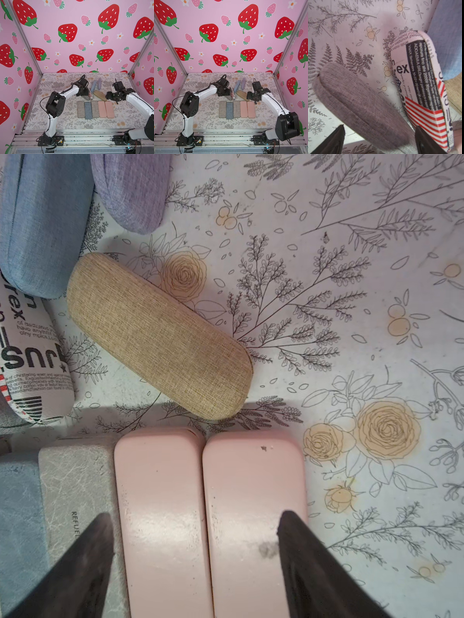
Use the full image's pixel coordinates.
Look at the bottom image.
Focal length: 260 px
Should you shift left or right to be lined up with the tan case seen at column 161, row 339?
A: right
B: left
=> B
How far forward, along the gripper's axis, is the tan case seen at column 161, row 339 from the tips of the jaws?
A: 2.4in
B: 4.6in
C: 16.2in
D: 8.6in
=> B
